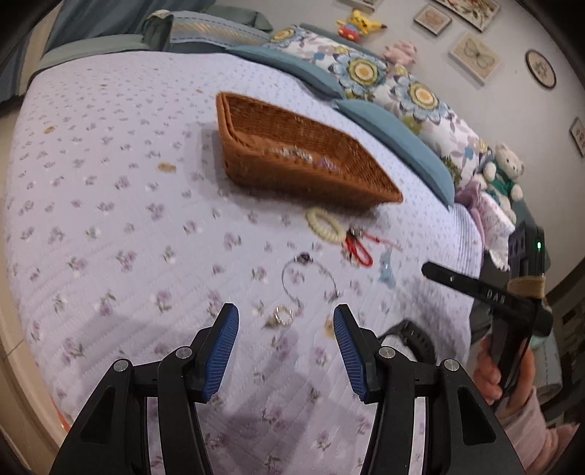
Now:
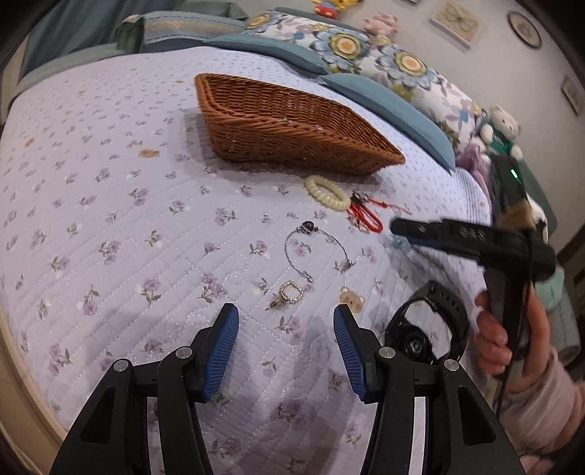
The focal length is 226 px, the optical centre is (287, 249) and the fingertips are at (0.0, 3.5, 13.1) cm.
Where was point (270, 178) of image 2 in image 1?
[276, 206]
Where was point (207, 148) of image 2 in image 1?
[220, 170]
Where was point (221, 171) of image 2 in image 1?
[231, 195]
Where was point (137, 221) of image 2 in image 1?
[153, 235]
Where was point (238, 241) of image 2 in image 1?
[242, 265]
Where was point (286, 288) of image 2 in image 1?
[280, 311]
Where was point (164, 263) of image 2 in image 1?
[176, 278]
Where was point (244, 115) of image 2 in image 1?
[258, 145]
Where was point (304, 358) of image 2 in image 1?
[288, 372]
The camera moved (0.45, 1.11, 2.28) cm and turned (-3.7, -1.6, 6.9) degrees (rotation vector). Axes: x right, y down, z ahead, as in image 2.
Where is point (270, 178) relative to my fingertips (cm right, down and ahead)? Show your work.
In image 1: (276, 206)
Lens distortion: too large to triangulate
Depth ≈ 22.2 cm
Right of the camera ≈ -1.8 cm
Down from the camera ≈ -7.3 cm
Offset = (right, down, depth) − fingertips = (-1.8, -7.3, 22.2) − (0.0, 3.5, 13.1) = (-1.8, -10.8, 9.1) cm
Is that point where the fingertips would close? no
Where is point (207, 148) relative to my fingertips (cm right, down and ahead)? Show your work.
In image 1: (220, 170)
Lens distortion: too large to triangulate
Depth ≈ 21.5 cm
Right of the camera ≈ -8.7 cm
Down from the camera ≈ -10.9 cm
Offset = (right, down, depth) − fingertips = (-8.7, -10.9, 21.5) − (0.0, 3.5, 13.1) = (-8.7, -14.4, 8.4) cm
Is that point where the fingertips would close? no
